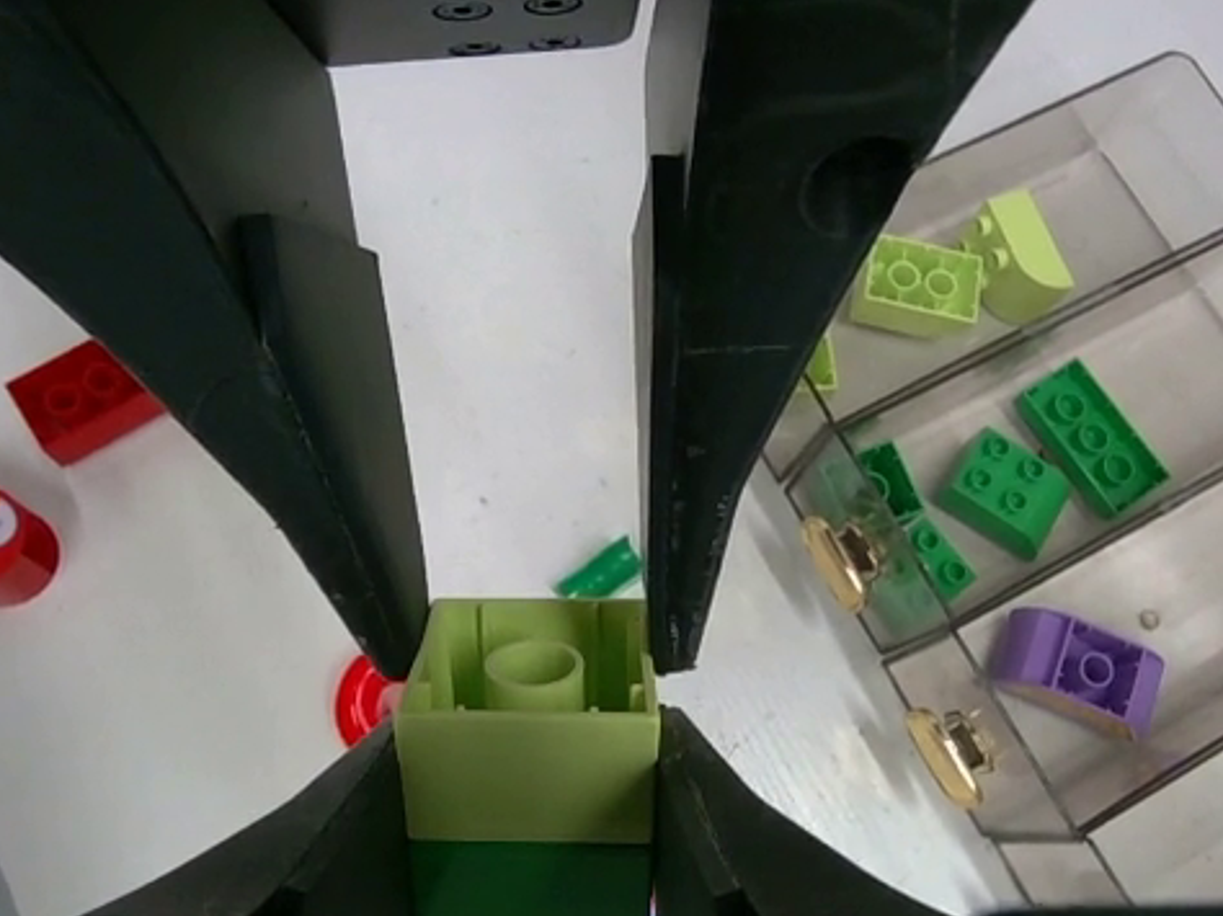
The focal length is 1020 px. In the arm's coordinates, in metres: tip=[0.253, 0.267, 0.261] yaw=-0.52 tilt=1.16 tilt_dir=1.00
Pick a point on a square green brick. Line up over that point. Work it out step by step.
Square green brick: at (530, 703)
Where the gripper would land: (536, 732)
Gap right in the picture ≈ -0.002 m
Gap up in the picture ≈ 0.001 m
Picture right, in the arm's axes = (cos(yaw), sin(yaw)) = (cos(-0.52), sin(-0.52)) = (0.868, -0.497)
Picture up, in the arm's axes = (-sin(yaw), cos(yaw)) = (0.497, 0.868)
Move = gap right × picture right + gap up × picture up = -0.002 × (0.868, -0.497) + 0.001 × (0.497, 0.868) = (-0.001, 0.002) m
Target = tip + move = (0.253, 0.267) + (-0.001, 0.002) = (0.252, 0.269) m
Length of the move = √((-0.001)² + 0.002²) = 0.002 m
Already lined up (within 0.02 m)? 0.002 < 0.02, so yes
